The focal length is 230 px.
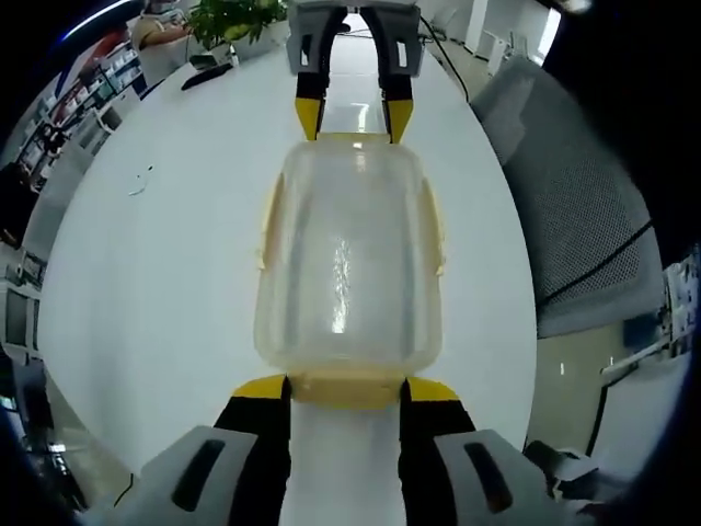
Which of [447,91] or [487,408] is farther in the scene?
[447,91]

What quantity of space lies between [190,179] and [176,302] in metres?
0.179

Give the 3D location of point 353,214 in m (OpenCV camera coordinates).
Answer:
(0.004, -0.042, 0.167)

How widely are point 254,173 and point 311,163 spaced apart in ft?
0.373

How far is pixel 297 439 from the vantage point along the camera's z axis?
6.17 inches

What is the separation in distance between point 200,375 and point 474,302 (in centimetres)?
27.1

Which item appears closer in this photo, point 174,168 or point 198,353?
point 198,353

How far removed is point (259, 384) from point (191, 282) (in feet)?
0.562

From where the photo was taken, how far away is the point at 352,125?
27.6 cm

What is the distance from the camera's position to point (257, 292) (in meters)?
0.198

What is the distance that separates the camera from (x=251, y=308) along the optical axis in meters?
0.195

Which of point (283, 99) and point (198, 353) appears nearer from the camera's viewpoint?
point (198, 353)

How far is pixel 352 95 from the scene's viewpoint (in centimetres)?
30.9

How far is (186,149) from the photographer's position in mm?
280

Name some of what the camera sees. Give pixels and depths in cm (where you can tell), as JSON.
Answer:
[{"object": "grey mesh chair", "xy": [592, 208]}, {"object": "clear plastic container", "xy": [348, 263]}, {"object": "round white table", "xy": [164, 241], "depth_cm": 22.2}, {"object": "potted plant", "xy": [236, 16]}]

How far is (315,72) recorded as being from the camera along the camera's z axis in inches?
4.75

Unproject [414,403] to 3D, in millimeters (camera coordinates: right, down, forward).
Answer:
(28, 54, 81)

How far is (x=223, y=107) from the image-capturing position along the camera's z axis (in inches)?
12.57
